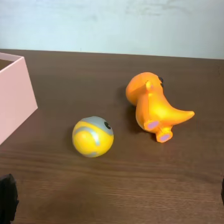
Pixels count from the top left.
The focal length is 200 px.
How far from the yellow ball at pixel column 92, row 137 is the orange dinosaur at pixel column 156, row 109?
106 mm.
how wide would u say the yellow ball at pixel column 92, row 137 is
58 mm.
